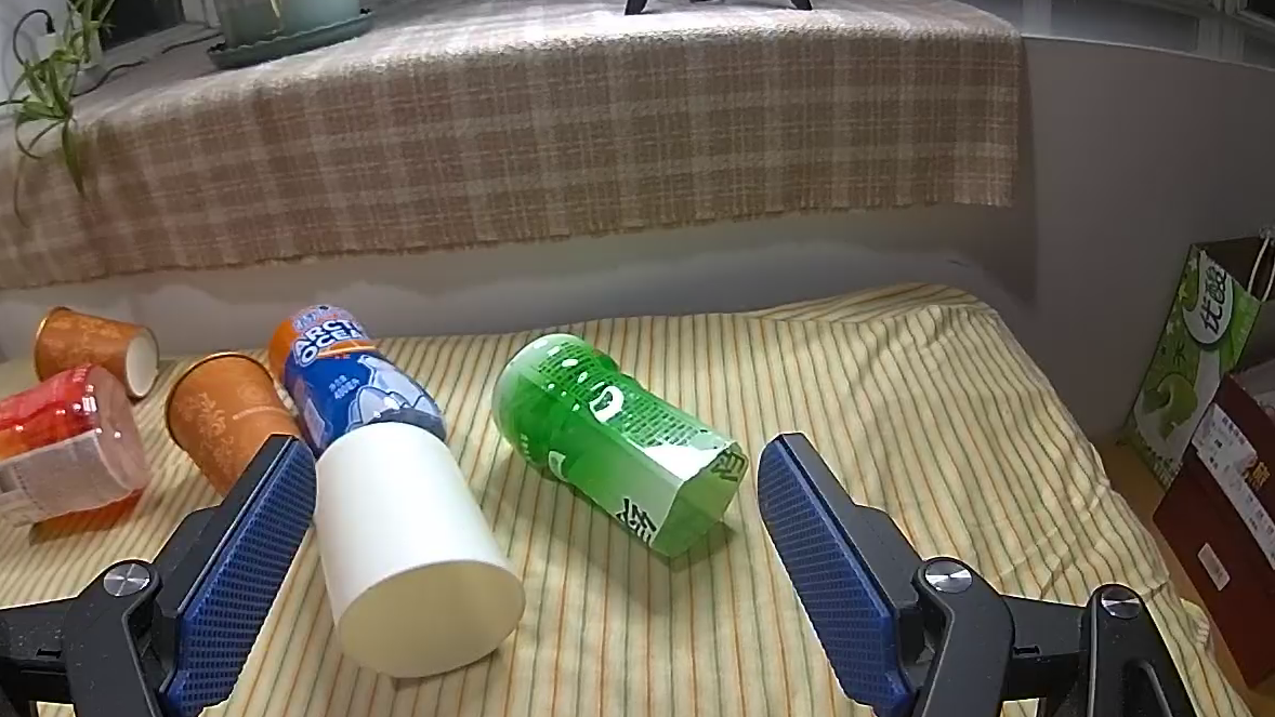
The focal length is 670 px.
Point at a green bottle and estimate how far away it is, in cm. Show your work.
Location: (564, 405)
Edges: (579, 491), (648, 391)
Size in the image = √((648 − 579)² + (491 − 391)²) = 121 px
True size ≈ 5.4 cm
Distance from the camera = focal length × true size / size in the image = 670 × 5.4 / 121 = 29.9 cm
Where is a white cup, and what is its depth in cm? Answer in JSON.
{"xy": [426, 595], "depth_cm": 21.1}
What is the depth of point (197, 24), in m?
0.998
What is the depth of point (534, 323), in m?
0.466
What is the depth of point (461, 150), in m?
0.407
